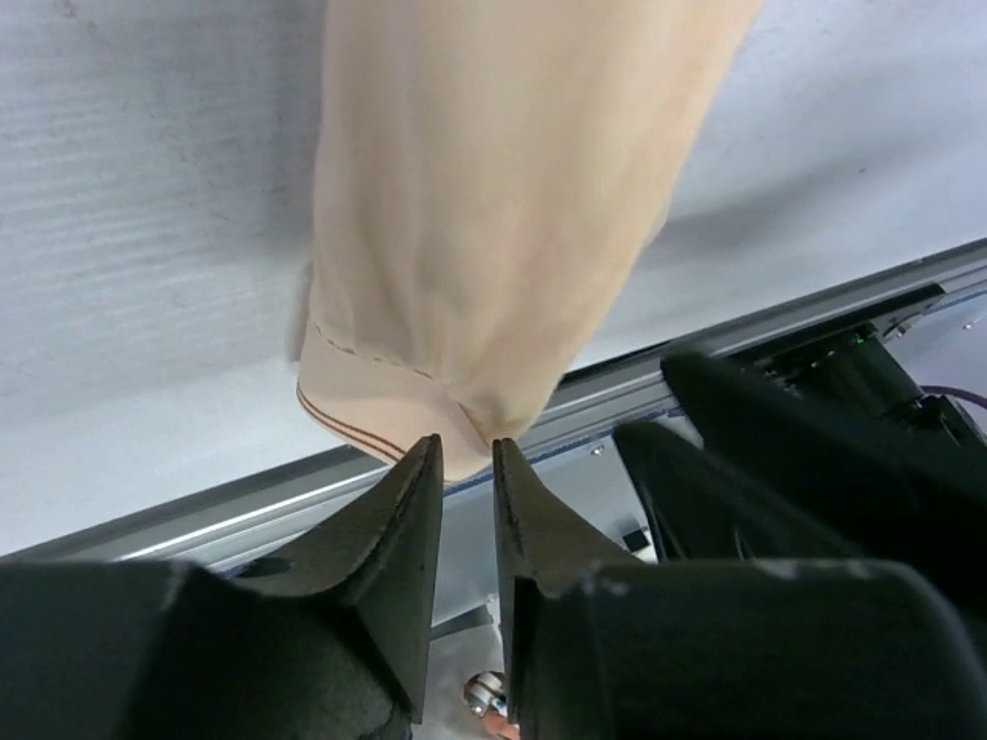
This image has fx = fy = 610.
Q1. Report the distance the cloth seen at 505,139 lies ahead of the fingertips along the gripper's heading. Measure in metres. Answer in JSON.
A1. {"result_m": 0.018}

